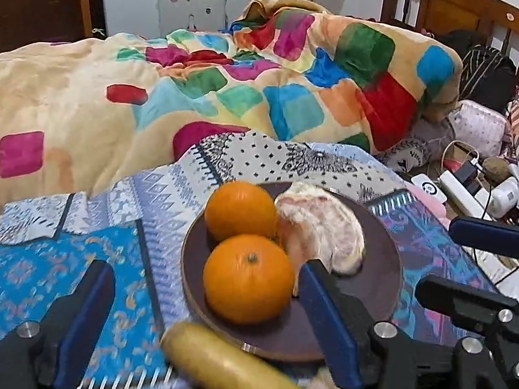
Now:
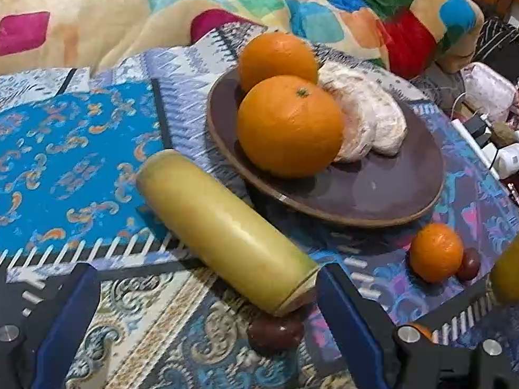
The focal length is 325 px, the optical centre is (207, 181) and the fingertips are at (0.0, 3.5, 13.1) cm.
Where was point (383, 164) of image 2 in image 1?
[344, 285]
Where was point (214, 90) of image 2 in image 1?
[188, 239]
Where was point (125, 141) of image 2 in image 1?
[118, 290]
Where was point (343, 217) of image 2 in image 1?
[298, 354]
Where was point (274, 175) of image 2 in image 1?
[236, 323]
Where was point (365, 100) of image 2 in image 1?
[323, 230]
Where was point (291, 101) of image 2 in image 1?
[242, 272]
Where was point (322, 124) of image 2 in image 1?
[270, 287]
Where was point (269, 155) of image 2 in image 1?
[230, 311]
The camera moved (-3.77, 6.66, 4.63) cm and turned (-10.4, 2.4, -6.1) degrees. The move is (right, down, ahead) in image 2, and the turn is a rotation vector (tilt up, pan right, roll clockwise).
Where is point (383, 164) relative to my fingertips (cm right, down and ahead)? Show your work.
In image 1: (344, 285)
Lens distortion: too large to triangulate
Estimated depth ≈ 22.4 cm
Right of the camera ≈ 13.6 cm
Down from the camera ≈ -1.3 cm
Offset = (right, down, depth) − fingertips = (13.6, -1.3, 22.4) − (0.0, 3.5, 13.1) = (13.6, -4.8, 9.3) cm
Between the fingers? no
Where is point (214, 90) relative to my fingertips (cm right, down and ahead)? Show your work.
In image 1: (188, 239)
Lens distortion: small
With the camera's turn undone = (188, 239) rotated by (10.4, -2.4, 6.1) degrees = (172, 177)
Shift in y = 177 − 90 = 87 px
Pixels from centre = 177 − 181 = -4 px
Depth = (focal length × move down − pixels from centre × move ahead) / shift = (325 × 6.66 − (-4) × 4.63) / 87 = (2164.5 − (-18.52)) / 87 = 2183.02 / 87 = 25.1 cm
Right of the camera ≈ 0.5 cm
Down from the camera ≈ -7.2 cm
Offset = (right, down, depth) − fingertips = (0.5, -7.2, 25.1) − (0.0, 3.5, 13.1) = (0.5, -10.7, 12.0) cm
Between the fingers? no
